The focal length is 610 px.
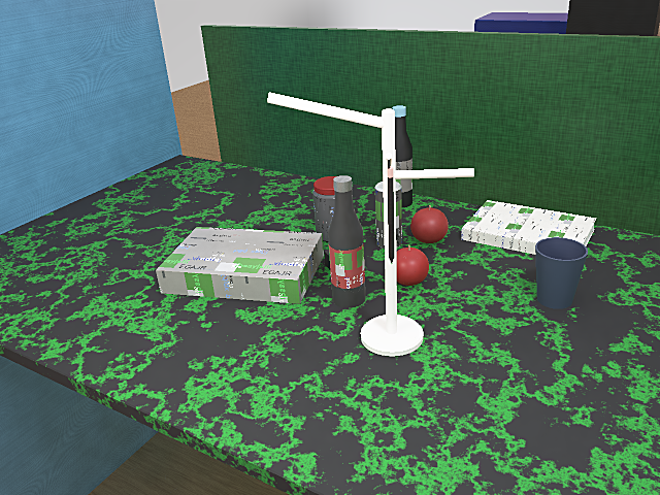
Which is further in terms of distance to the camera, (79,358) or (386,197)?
(79,358)

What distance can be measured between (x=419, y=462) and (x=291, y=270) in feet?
1.46

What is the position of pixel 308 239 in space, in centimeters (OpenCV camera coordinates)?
(-4.2, -1.5, 119.7)

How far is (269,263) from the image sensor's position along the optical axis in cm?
112.1

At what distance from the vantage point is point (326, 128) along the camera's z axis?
1793 mm

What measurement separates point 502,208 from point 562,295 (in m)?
0.36

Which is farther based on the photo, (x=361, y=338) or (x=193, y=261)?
(x=193, y=261)

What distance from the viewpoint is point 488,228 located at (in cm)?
124.9

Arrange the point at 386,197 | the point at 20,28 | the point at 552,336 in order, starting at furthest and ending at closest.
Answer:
the point at 20,28
the point at 552,336
the point at 386,197

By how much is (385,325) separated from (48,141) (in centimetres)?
100.6

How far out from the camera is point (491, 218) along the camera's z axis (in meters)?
1.29

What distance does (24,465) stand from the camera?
161.7cm

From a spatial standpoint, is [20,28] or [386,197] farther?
[20,28]

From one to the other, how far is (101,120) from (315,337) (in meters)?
0.98

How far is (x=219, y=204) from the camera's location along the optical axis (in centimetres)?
151.1

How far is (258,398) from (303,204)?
686 millimetres

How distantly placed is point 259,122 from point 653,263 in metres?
1.22

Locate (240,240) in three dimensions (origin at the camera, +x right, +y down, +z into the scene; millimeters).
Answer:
(-178, -13, 1211)

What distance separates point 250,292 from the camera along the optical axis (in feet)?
3.61

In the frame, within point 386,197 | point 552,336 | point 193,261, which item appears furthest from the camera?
point 193,261

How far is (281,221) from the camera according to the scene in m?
1.40

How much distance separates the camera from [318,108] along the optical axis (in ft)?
2.65

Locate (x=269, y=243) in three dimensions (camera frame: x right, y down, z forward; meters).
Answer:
(-0.119, -0.007, 1.191)
